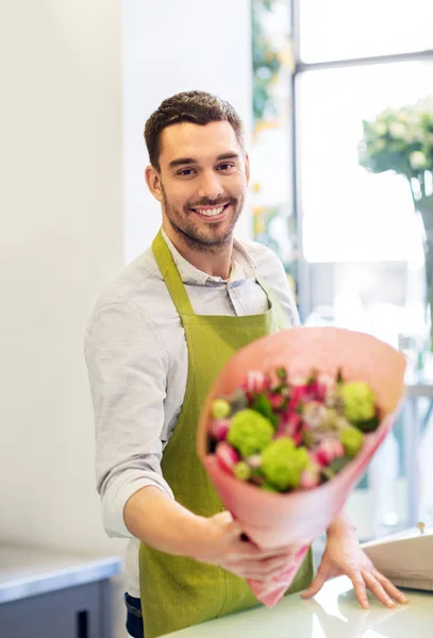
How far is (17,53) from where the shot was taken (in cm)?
250

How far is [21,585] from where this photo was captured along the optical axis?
215 cm

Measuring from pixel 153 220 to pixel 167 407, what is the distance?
2.76 feet

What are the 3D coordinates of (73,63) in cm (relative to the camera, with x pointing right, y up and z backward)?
(-36, 65, -242)

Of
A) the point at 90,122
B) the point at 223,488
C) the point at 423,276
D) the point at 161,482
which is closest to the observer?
the point at 223,488

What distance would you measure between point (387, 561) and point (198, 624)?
37 centimetres

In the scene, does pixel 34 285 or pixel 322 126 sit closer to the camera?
pixel 34 285

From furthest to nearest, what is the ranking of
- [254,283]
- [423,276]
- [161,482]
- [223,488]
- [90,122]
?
[423,276], [90,122], [254,283], [161,482], [223,488]

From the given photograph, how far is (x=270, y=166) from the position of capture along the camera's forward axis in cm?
371

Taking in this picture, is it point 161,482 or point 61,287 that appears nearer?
point 161,482

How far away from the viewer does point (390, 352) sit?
1.12m

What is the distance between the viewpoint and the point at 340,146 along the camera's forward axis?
3656mm

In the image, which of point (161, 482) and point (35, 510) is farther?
point (35, 510)

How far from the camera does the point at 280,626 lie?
1.52m

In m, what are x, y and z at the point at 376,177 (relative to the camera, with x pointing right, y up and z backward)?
(0.60, 0.53, -3.55)

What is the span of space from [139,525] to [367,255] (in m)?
2.37

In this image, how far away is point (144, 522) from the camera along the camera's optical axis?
138 cm

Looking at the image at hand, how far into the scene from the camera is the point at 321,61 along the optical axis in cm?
367

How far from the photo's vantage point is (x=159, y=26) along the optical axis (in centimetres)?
245

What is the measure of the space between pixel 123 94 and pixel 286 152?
4.81 ft

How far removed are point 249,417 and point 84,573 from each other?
1465mm

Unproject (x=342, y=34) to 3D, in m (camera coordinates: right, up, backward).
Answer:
(0.48, 1.10, -3.64)

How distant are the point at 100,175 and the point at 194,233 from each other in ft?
2.33
